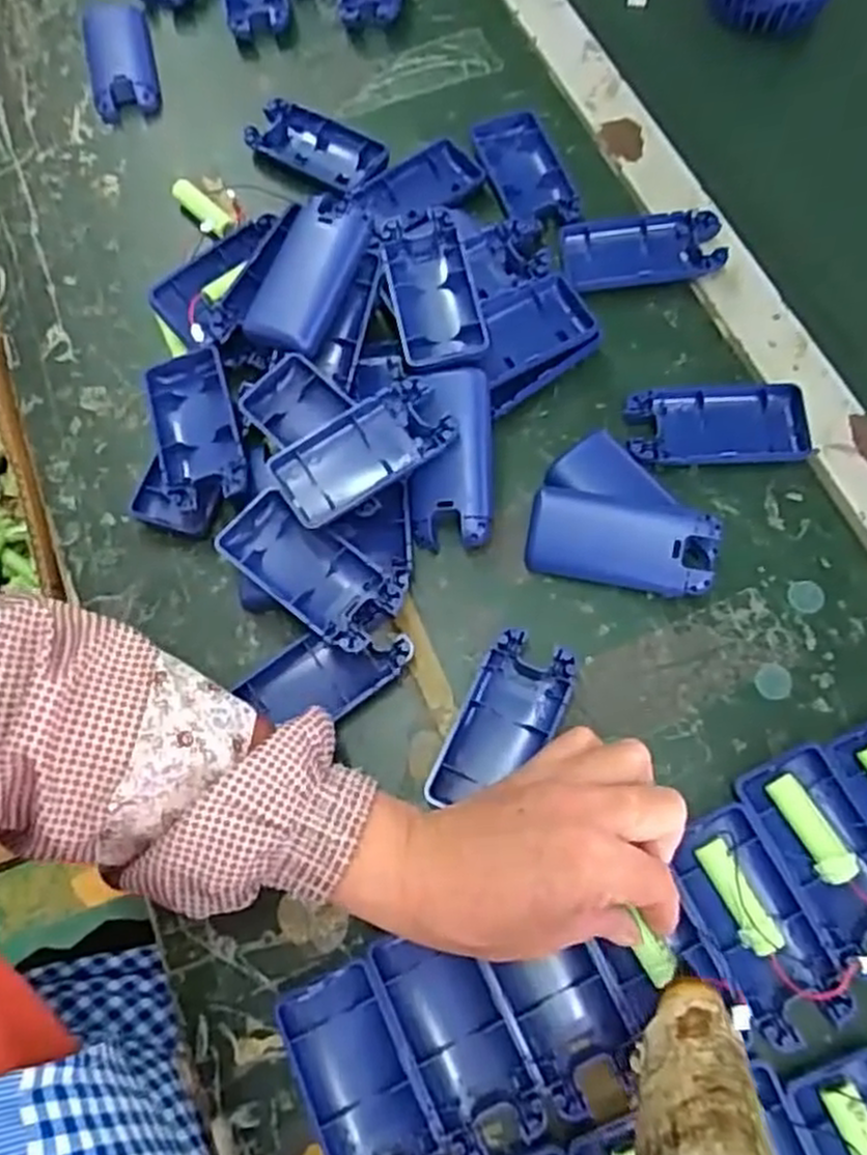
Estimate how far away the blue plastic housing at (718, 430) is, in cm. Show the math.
Opposite edges: (624, 417), (805, 411)
True span: about 9.7 cm
Span in pixels = sqrt((805 - 624)^2 + (417 - 411)^2) = 181 px
Focal length: about 800 px
Depth = focal length * true span / span in pixels = 800 * 9.7 / 181 = 42.9 cm
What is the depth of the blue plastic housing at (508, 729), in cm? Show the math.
Opposite edges: (523, 631), (438, 808)
True span: about 9.4 cm
Span in pixels = sqrt((523 - 438)^2 + (808 - 631)^2) = 196 px
Depth = focal length * true span / span in pixels = 800 * 9.4 / 196 = 38.4 cm
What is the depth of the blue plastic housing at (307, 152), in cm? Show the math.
Opposite edges: (263, 112), (386, 167)
True span: about 8.5 cm
Span in pixels = sqrt((386 - 263)^2 + (167 - 112)^2) = 135 px
Depth = focal length * true span / span in pixels = 800 * 8.5 / 135 = 50.4 cm
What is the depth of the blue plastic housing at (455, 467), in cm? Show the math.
Opposite edges: (465, 367), (465, 549)
True span: about 9.3 cm
Span in pixels = 549 - 367 = 182 px
Depth = focal length * true span / span in pixels = 800 * 9.3 / 182 = 40.9 cm
